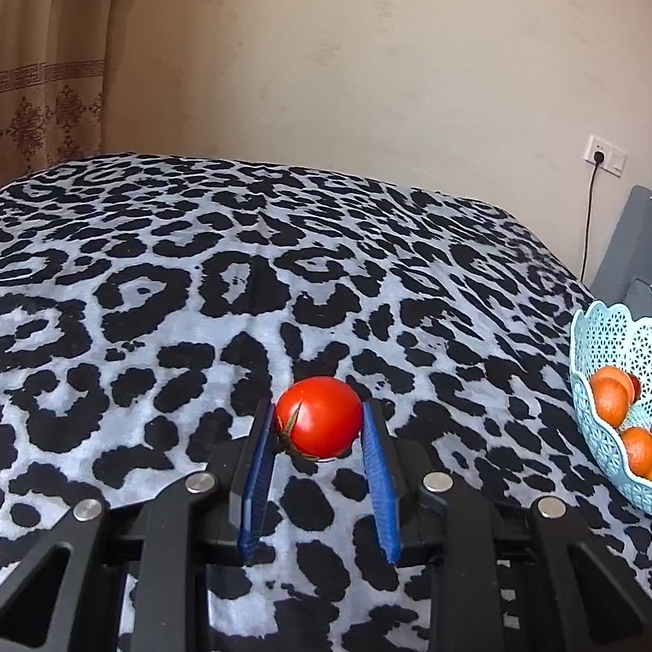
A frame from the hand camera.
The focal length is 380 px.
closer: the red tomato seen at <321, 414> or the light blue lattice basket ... The red tomato.
